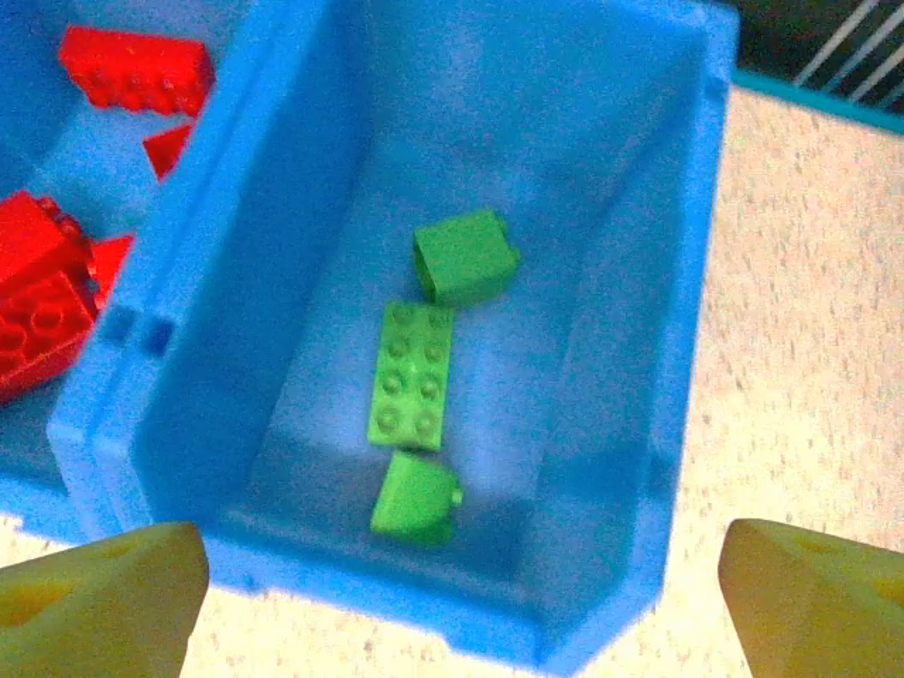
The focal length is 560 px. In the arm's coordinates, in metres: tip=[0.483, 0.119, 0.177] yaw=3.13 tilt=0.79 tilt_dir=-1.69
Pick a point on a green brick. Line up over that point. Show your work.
Green brick: at (415, 339)
Going straight down, the gripper lands at: (424, 538)
Gap right in the picture ≈ -0.005 m
Gap up in the picture ≈ 0.083 m
Picture right, in the arm's axes = (cos(yaw), sin(yaw)) = (cos(3.13), sin(3.13)) = (-1.000, 0.012)
Picture up, in the arm's axes = (-sin(yaw), cos(yaw)) = (-0.012, -1.000)
Move = gap right * picture right + gap up * picture up = -0.005 * (-1.000, 0.012) + 0.083 * (-0.012, -1.000) = (0.004, -0.083) m
Goal = tip + move = (0.483, 0.119) + (0.004, -0.083) = (0.487, 0.036) m
Distance to move = sqrt(0.004^2 + (-0.083)^2) = 0.083 m
Already lined up (within 0.02 m)? 0.083 >= 0.02, so no
